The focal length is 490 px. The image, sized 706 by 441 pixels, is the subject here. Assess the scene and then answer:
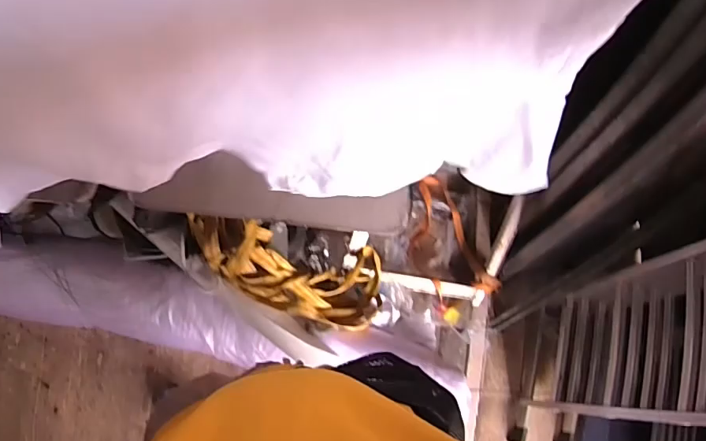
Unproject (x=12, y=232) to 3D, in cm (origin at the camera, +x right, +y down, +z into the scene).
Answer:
(-95.5, 1.4, 112.6)

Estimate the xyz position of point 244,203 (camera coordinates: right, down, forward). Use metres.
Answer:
(-0.147, -0.024, 0.649)

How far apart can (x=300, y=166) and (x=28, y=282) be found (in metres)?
1.02

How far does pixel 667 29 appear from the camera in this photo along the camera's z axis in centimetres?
75.0

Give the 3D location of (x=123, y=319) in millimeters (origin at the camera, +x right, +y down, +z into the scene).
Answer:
(-609, 262, 1169)

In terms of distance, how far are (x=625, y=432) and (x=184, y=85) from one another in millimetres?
2073

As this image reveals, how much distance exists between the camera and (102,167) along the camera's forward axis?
0.42 metres

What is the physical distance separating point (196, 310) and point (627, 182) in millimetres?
1082

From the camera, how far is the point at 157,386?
1293 mm

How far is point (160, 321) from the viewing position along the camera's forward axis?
1177 mm

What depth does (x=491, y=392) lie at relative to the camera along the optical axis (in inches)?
61.38

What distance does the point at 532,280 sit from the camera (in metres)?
1.61

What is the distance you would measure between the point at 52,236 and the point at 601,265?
1642mm

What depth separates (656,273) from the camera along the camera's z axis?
1215 millimetres

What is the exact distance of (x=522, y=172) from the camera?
0.47 m

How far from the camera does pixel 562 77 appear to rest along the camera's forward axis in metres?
0.32
